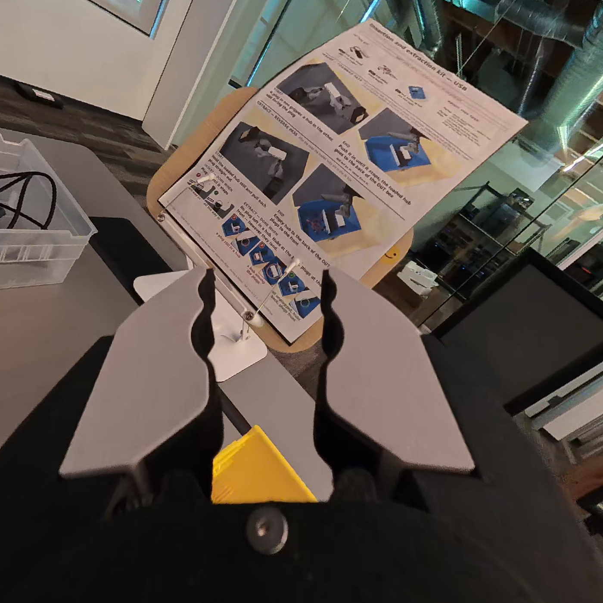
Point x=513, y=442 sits 2.8 inches from the camera.
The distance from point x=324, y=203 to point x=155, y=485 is 16.0 inches.
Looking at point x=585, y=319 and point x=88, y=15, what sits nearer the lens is point x=585, y=319.
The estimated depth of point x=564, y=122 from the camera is 196.2 inches.
